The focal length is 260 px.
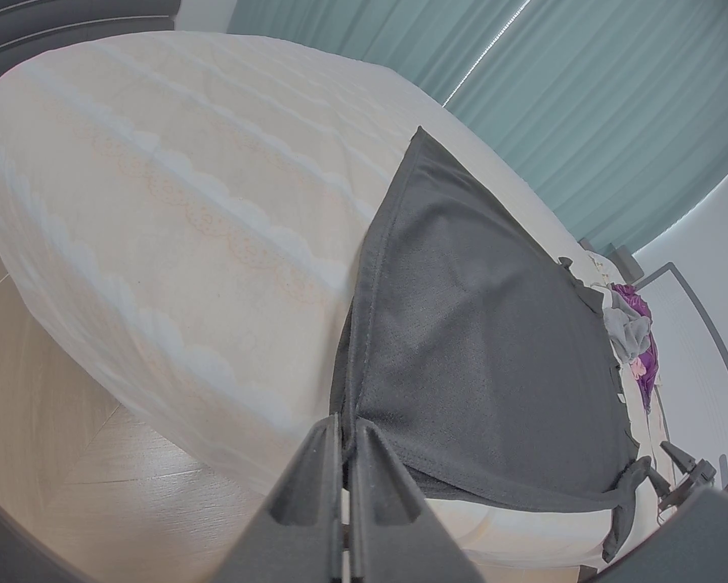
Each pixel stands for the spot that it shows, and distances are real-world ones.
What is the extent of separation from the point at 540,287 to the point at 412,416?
29.4 centimetres

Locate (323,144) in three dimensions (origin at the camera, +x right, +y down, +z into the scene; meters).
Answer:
(-0.035, -0.133, 0.217)

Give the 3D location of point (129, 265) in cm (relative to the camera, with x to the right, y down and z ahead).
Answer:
(-10.9, -1.2, 9.5)

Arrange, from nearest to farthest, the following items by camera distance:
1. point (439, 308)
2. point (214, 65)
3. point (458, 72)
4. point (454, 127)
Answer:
point (439, 308) < point (214, 65) < point (454, 127) < point (458, 72)

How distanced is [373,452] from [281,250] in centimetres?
10.5

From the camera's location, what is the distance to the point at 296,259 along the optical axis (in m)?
0.137

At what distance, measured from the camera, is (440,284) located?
18.9cm

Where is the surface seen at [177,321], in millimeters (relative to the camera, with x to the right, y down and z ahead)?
(-82, 14, 99)

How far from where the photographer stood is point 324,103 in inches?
11.27

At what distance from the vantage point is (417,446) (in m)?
0.114

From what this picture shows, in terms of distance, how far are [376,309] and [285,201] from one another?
0.086 meters

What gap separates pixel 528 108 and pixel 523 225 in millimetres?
1284

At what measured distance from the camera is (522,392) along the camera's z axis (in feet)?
0.602

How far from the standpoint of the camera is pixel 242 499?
36.7cm

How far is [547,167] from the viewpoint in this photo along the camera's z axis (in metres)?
1.332

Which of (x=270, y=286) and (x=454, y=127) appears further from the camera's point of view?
(x=454, y=127)

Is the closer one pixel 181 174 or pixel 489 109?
pixel 181 174

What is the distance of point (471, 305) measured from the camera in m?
0.197

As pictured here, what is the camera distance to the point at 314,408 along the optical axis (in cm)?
11.0

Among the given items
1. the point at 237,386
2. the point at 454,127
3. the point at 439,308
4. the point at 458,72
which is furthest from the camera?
the point at 458,72

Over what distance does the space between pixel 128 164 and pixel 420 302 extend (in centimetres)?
19.5

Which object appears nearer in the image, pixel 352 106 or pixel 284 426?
pixel 284 426

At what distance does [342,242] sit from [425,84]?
1671 mm
